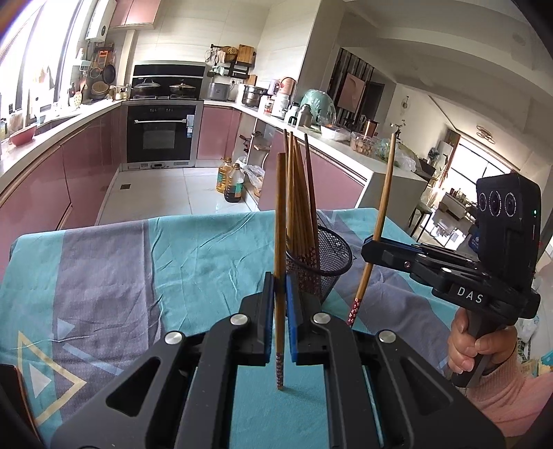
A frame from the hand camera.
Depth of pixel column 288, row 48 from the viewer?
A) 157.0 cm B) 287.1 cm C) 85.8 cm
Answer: A
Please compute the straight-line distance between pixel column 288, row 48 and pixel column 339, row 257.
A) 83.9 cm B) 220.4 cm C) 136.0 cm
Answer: B
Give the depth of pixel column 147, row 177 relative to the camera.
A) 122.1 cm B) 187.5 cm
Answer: B
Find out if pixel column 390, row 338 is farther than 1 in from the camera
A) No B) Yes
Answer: B
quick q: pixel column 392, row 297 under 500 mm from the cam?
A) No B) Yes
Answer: B
